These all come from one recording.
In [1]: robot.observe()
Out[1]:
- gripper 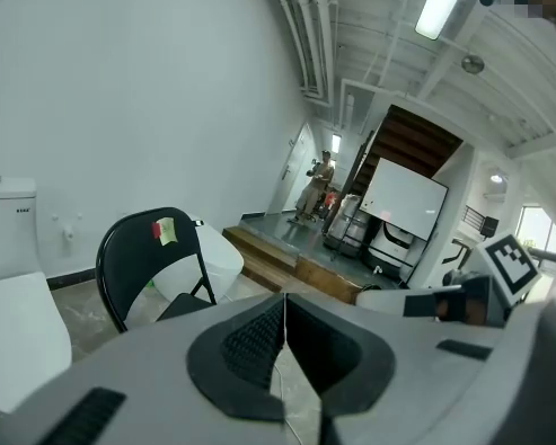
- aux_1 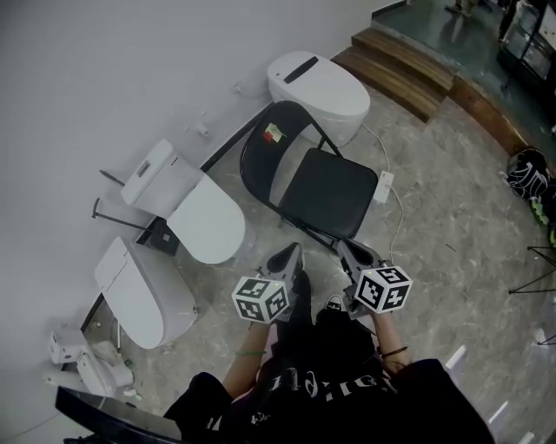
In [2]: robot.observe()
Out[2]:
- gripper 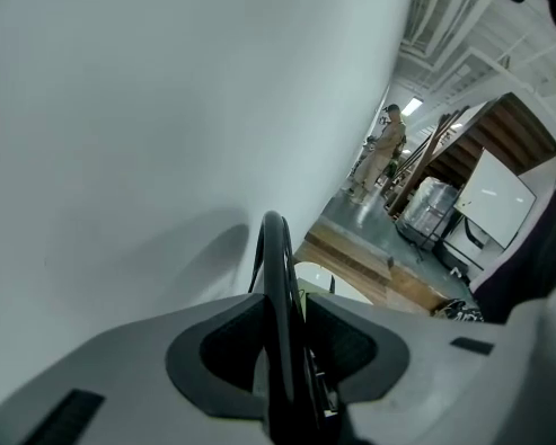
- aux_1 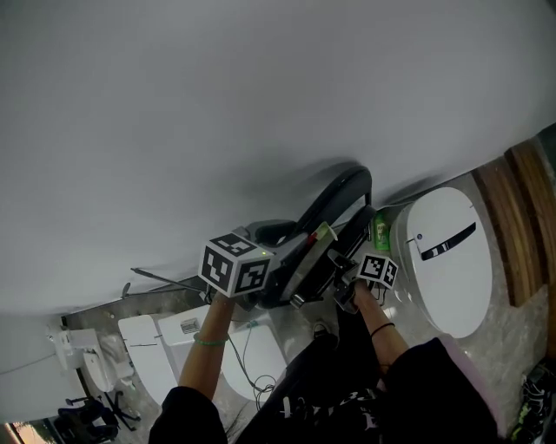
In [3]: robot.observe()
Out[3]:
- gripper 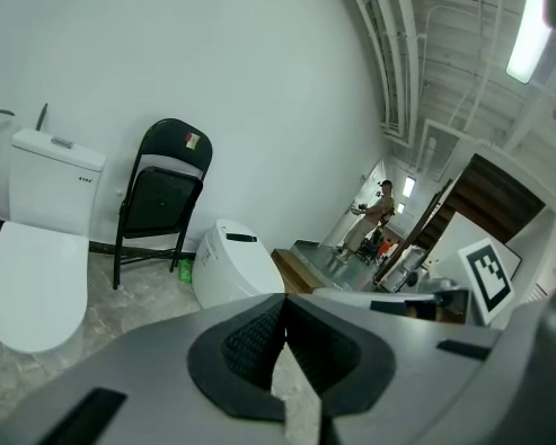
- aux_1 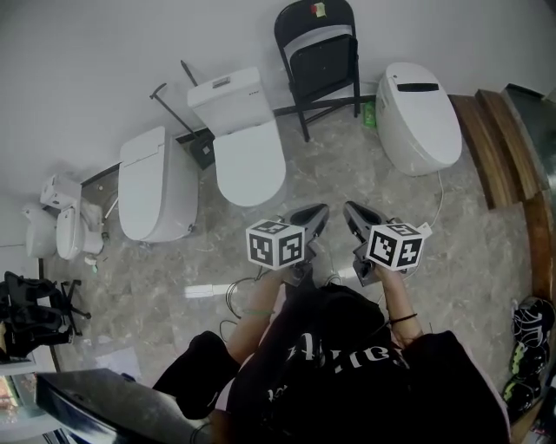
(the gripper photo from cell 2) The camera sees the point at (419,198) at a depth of 2.33 m.
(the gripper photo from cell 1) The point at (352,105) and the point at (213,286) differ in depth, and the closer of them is the point at (213,286).
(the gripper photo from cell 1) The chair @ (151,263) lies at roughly 0.42 m from the camera.
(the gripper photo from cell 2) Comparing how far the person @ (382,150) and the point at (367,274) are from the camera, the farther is the person @ (382,150).
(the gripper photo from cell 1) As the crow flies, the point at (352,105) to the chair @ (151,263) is 3.08 m.
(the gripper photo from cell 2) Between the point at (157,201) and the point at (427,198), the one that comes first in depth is the point at (157,201).
